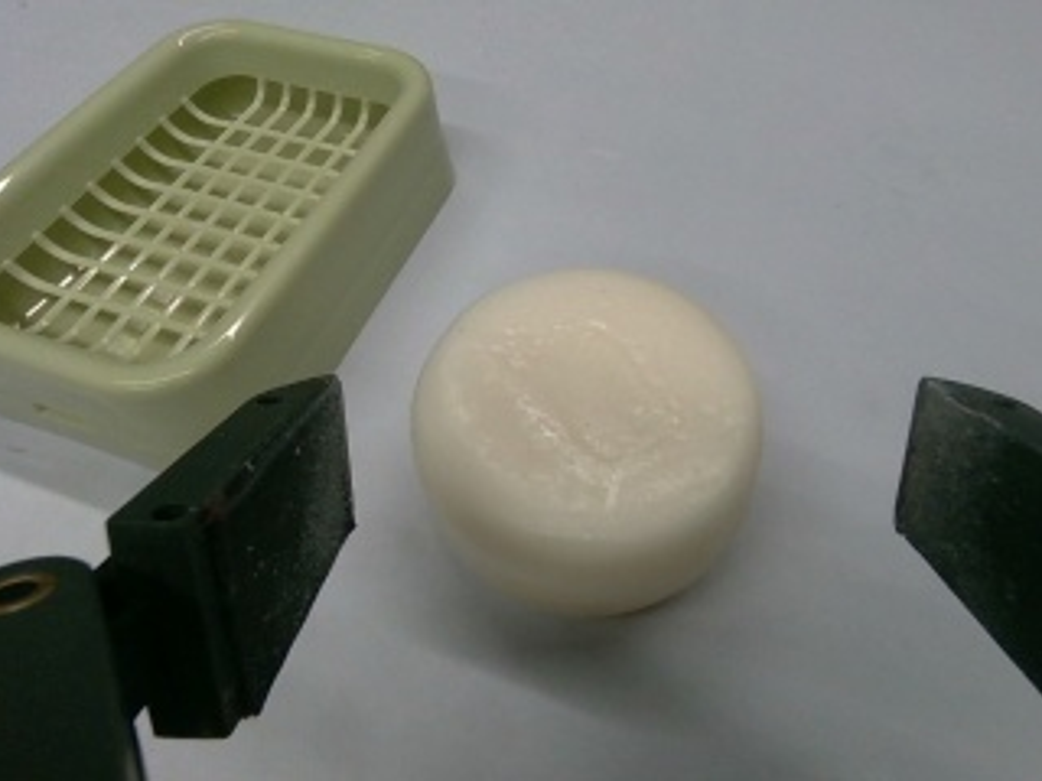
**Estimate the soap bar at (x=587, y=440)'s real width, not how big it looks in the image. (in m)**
Maybe 0.061 metres.

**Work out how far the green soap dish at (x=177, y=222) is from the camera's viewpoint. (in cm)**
Around 17.9 centimetres.

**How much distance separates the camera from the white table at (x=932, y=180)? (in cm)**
I'd estimate 21.1 centimetres.

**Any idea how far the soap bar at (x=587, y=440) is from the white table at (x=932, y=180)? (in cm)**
Roughly 15.7 centimetres.

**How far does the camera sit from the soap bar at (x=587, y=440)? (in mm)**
Around 120 millimetres.

